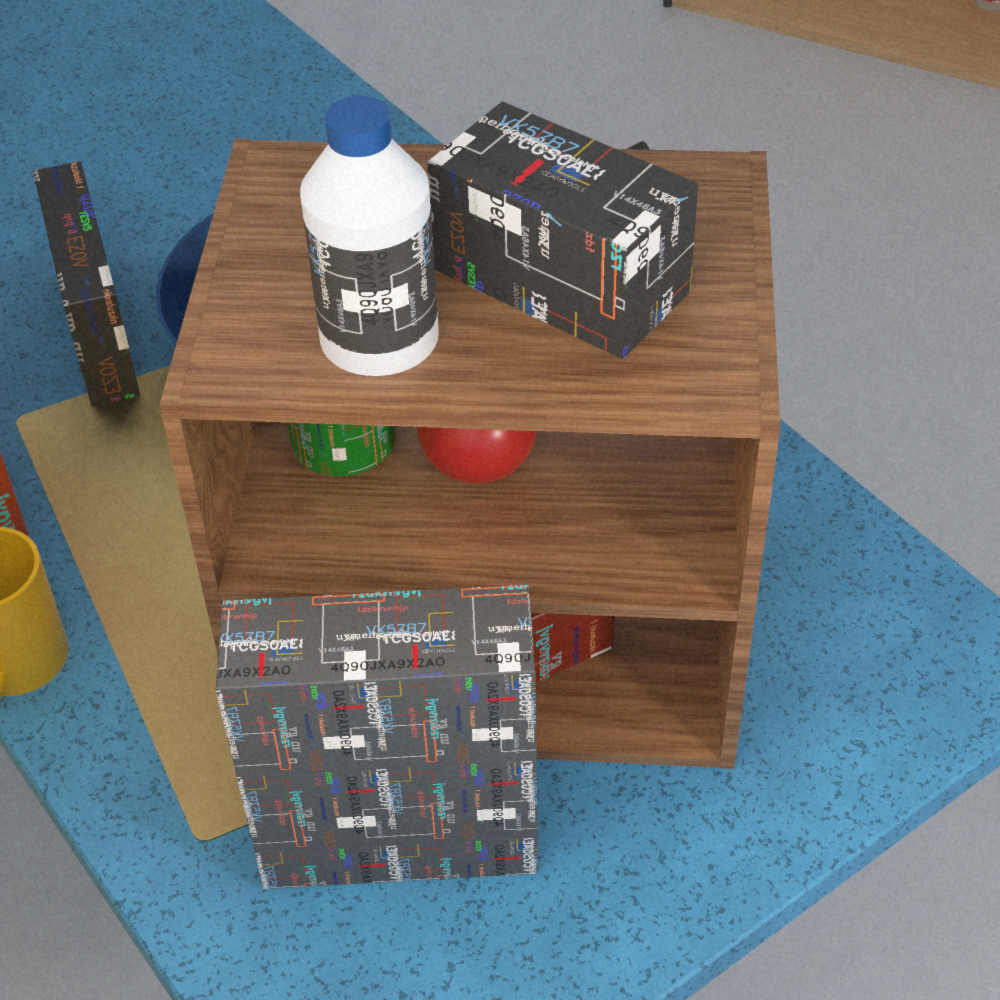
Q: Are the camera and the box at (383, 733) more than 50 cm apart?
A: yes
Q: Distance between the box at (383, 733) and the surface at (691, 758) please
Report lengths in cm. Answer in a sentence.
A: They're about 23.9 cm apart.
Q: Between the surface at (74, 969) and the bottle at (370, 244), which is at greater depth? Tell me briefly.
A: Looks like the surface at (74, 969).
